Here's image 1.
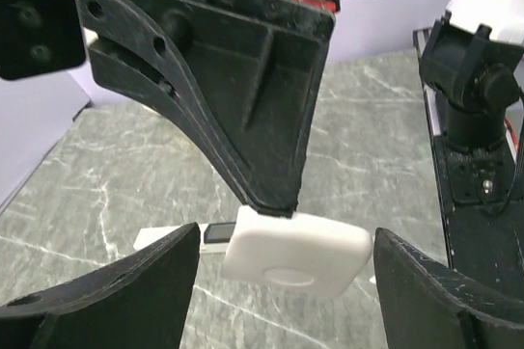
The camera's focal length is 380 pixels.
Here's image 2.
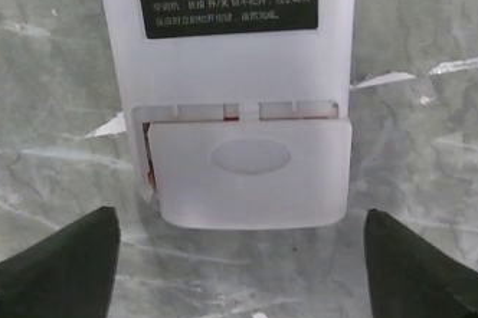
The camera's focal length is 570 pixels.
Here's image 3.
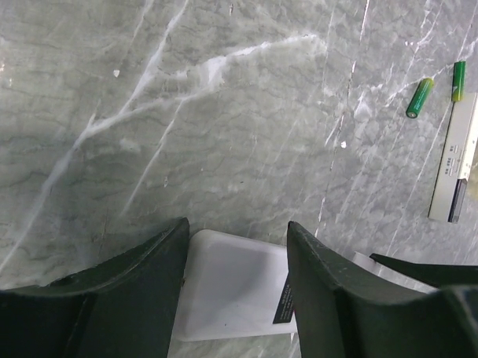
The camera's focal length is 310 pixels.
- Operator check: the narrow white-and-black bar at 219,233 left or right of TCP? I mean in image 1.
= left
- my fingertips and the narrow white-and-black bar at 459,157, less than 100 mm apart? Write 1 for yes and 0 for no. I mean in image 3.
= 0
